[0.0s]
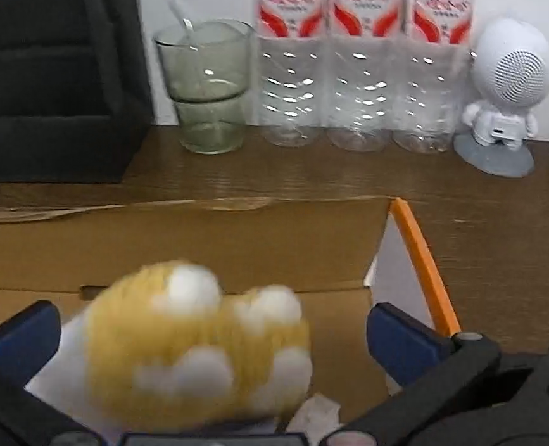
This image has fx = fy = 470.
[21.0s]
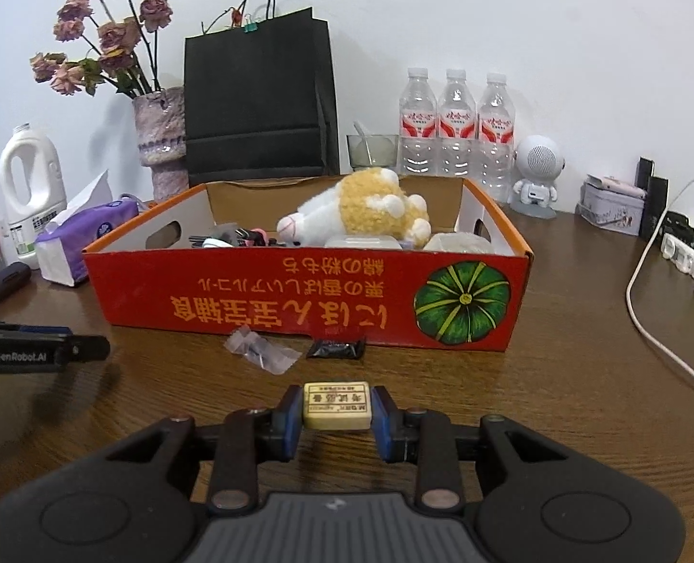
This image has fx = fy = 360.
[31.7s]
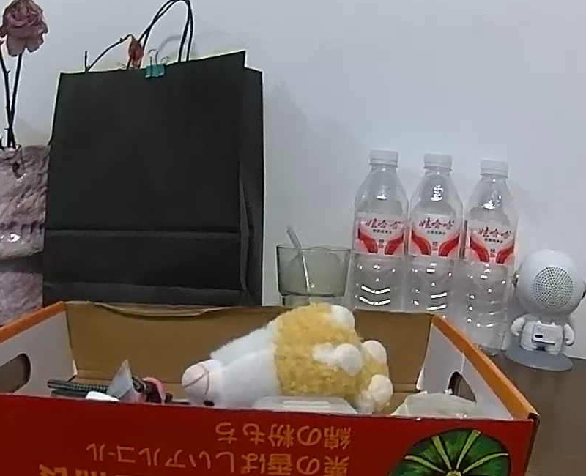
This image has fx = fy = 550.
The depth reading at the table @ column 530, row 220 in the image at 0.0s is 349mm.
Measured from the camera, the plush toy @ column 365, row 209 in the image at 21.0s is 278mm away.
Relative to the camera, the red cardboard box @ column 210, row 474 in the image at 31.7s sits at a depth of 223mm.
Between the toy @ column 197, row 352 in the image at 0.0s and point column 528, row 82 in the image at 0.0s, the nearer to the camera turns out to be the toy @ column 197, row 352 in the image at 0.0s.
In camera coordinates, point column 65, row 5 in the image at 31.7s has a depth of 736mm.
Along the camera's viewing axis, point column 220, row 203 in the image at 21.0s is 438mm out.
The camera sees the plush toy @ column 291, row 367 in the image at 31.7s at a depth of 308mm.
